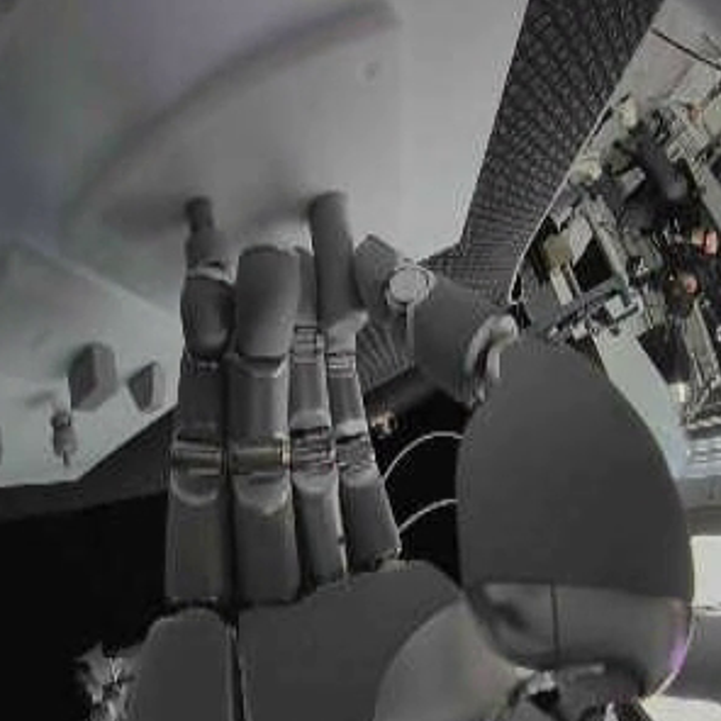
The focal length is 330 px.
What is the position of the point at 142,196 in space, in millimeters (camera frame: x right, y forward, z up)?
(-71, 89, 42)

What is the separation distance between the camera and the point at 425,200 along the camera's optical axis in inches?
6.54

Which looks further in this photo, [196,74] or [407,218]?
[407,218]

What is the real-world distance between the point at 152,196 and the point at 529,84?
0.158 metres

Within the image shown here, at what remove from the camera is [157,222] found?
102 mm

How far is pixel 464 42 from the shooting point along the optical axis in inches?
3.45

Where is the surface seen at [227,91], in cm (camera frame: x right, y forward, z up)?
(-3.7, 7.5, 5.8)

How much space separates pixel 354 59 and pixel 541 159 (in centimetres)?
15.8

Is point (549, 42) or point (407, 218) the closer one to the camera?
point (549, 42)

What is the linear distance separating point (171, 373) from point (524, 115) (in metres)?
0.242

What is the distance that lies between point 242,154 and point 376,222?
84mm

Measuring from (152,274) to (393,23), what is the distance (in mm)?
115

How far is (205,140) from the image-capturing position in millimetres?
85

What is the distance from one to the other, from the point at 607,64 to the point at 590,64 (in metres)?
0.015

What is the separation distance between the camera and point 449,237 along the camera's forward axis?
21.9 centimetres

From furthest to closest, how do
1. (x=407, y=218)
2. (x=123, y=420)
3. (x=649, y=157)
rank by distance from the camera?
(x=649, y=157) > (x=123, y=420) > (x=407, y=218)

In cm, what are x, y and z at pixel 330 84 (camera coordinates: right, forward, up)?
(-1.1, 8.7, 6.7)

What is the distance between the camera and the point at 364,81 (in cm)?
9.1

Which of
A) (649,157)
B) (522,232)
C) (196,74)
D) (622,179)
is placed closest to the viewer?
(196,74)

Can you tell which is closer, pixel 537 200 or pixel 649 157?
pixel 537 200

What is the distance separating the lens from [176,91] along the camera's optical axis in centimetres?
6.7

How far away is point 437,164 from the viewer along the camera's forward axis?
14.3 cm

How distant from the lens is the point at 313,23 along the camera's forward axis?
0.222 ft
